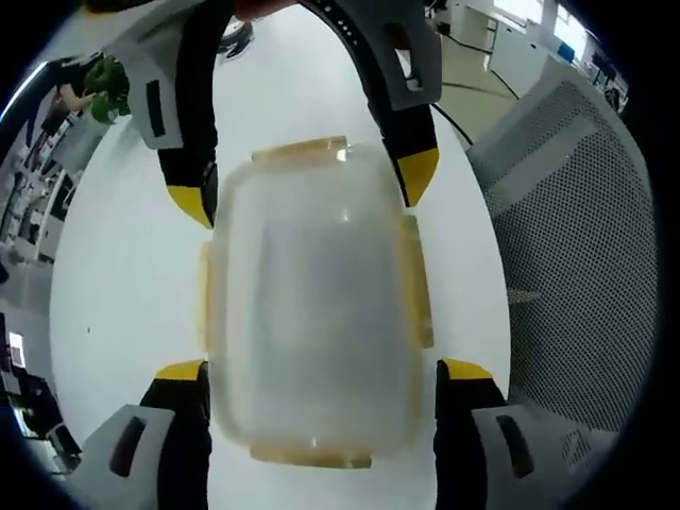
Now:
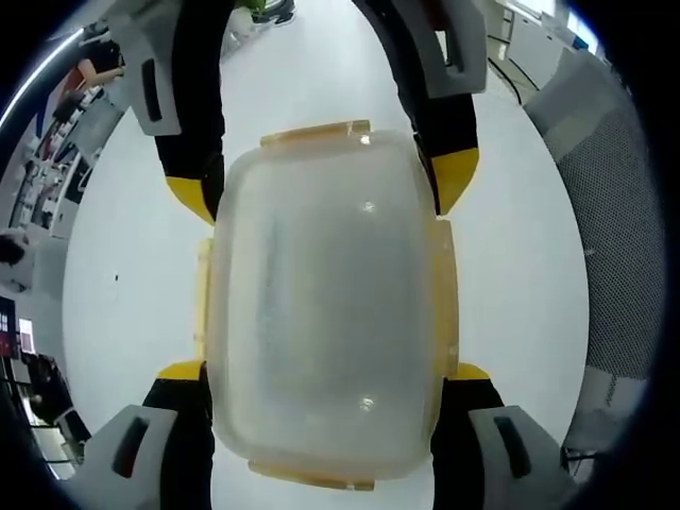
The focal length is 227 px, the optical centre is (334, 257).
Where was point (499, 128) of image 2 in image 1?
hidden
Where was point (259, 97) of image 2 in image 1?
hidden
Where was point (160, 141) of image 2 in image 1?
on the gripper
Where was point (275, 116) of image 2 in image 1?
hidden
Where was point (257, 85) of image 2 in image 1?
hidden
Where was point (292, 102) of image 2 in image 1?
hidden
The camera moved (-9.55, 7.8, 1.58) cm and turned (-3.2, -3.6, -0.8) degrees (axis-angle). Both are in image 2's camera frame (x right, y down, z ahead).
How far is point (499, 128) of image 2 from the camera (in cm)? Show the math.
Same point in image 1: hidden, so can't triangulate
Estimated depth ≈ 16.3 cm
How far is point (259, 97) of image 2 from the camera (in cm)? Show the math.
Same point in image 1: hidden, so can't triangulate
Estimated depth ≈ 23.6 cm
